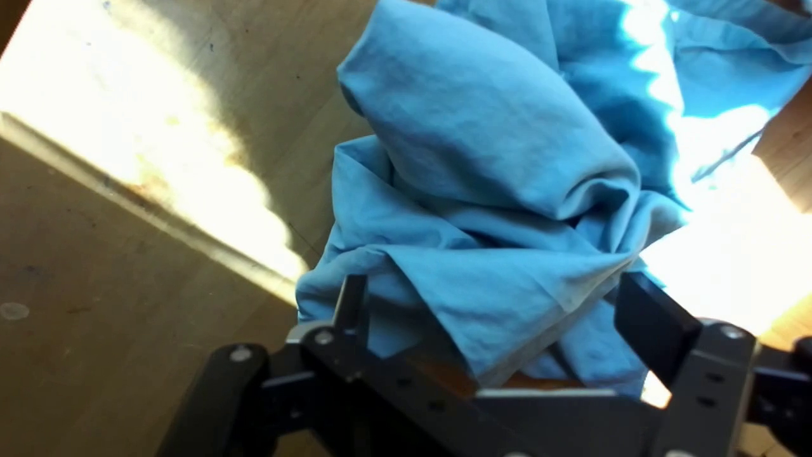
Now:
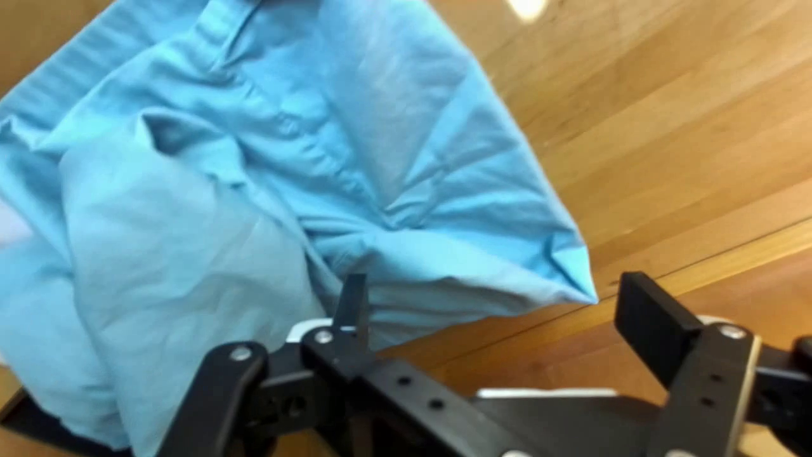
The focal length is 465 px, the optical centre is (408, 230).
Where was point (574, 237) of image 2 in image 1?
hidden
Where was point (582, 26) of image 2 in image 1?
hidden
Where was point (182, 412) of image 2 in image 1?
on the gripper
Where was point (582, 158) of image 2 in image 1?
hidden
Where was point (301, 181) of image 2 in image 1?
hidden
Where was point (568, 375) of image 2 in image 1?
out of view
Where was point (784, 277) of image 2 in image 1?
hidden
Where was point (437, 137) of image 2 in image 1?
hidden
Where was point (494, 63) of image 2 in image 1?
hidden
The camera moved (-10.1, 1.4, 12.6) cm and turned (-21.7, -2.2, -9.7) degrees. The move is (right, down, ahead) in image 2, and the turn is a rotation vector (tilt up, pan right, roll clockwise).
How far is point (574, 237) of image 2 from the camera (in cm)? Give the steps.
Same point in image 1: hidden, so can't triangulate
Depth by eye ≈ 28.7 cm
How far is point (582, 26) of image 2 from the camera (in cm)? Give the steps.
Same point in image 1: hidden, so can't triangulate
Depth by eye ≈ 21.0 cm
